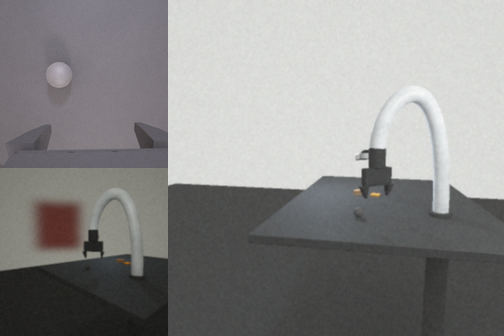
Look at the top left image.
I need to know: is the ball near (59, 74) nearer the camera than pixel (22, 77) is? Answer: yes
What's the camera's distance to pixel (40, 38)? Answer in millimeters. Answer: 212mm
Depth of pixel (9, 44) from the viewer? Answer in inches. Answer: 8.5in
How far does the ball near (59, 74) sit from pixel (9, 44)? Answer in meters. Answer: 0.102m
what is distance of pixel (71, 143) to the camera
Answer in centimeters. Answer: 26.9cm
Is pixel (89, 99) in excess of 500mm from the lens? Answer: no
